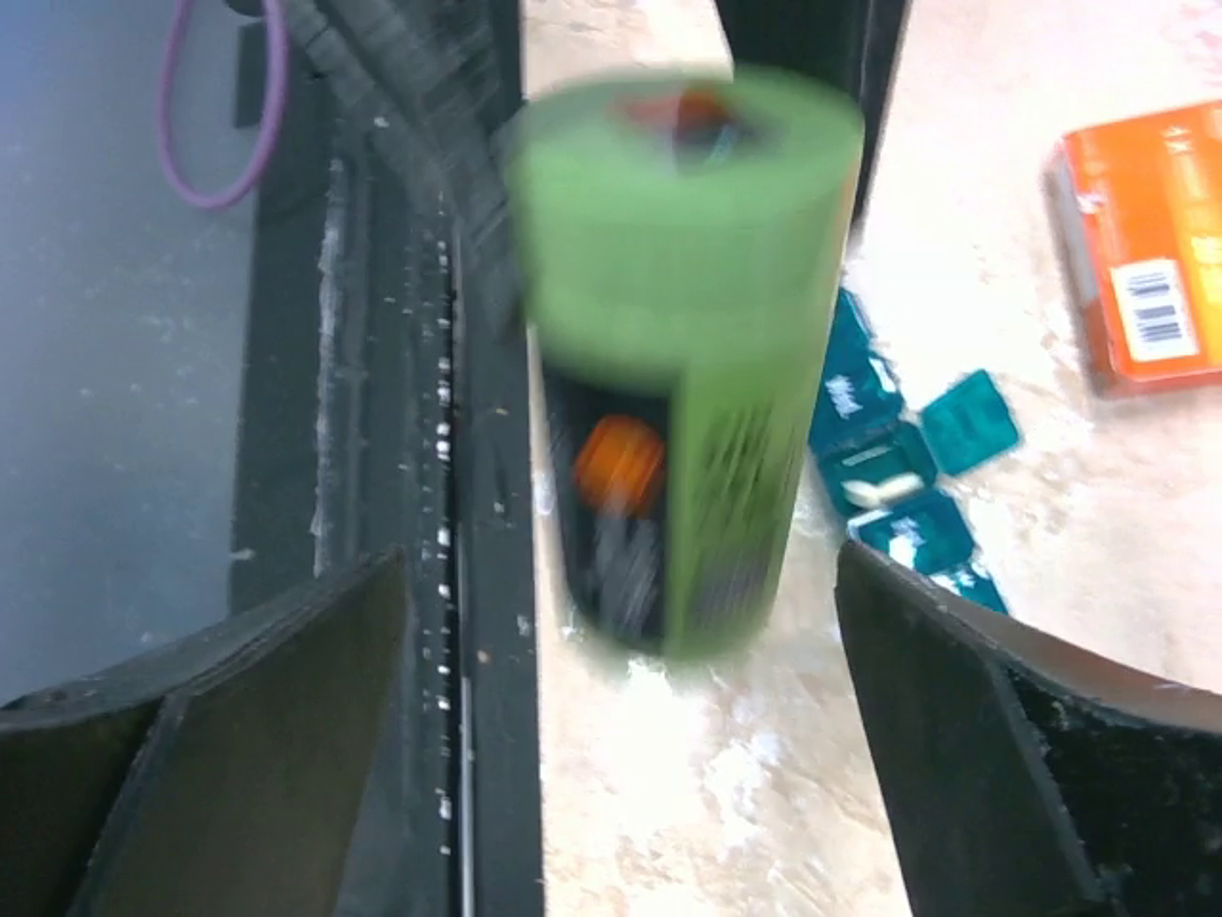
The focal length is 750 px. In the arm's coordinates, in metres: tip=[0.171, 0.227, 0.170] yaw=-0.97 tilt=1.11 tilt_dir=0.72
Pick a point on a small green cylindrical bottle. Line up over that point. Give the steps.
Small green cylindrical bottle: at (678, 344)
Going straight down, the gripper lands at: (619, 560)
Gap right in the image ≈ 0.020 m
Gap up in the image ≈ 0.026 m
Image right, in the arm's axes = (cos(yaw), sin(yaw)) = (cos(-0.97), sin(-0.97)) = (0.565, -0.825)
Image up, in the arm's axes = (-sin(yaw), cos(yaw)) = (0.825, 0.565)
Move = gap right × image right + gap up × image up = 0.020 × (0.565, -0.825) + 0.026 × (0.825, 0.565) = (0.033, -0.002) m
New position = tip + move = (0.171, 0.227) + (0.033, -0.002) = (0.204, 0.225) m
Length of the move = √(0.033² + (-0.002)²) = 0.033 m
Lined up already (within 0.02 m)? 0.033 ≥ 0.02, so no
